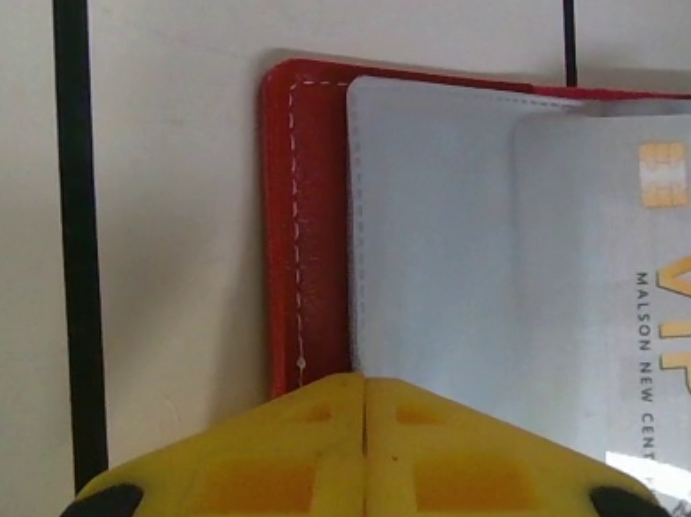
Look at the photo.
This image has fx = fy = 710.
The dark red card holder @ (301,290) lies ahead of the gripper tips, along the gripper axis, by 0.3 inches.
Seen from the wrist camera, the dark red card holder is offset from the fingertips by 0.3 inches left.
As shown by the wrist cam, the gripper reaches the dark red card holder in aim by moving up.
